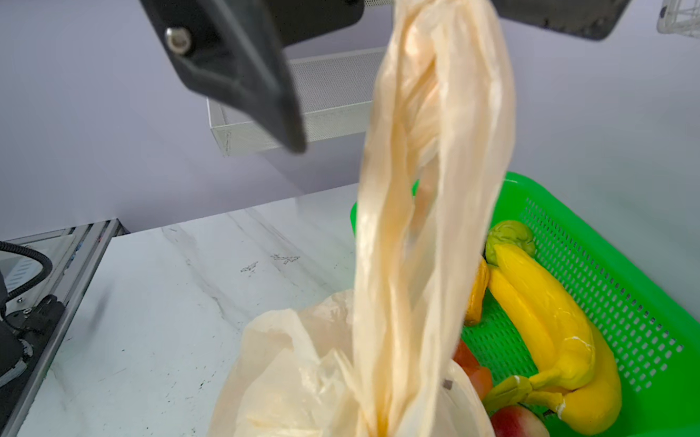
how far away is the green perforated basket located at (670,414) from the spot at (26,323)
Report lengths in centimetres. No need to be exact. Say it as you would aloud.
Seventy-one centimetres.
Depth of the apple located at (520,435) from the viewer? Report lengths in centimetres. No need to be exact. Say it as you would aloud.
Twenty-six centimetres.
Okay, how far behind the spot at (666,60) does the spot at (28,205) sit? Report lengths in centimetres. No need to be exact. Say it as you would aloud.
Thirty-two centimetres.
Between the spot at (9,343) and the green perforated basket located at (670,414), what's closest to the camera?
The green perforated basket located at (670,414).
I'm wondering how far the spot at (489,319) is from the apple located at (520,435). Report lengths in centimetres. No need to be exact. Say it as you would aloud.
Seventeen centimetres.
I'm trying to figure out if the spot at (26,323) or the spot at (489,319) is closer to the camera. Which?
The spot at (489,319).
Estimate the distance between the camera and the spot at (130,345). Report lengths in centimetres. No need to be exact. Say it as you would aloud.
Forty-seven centimetres.
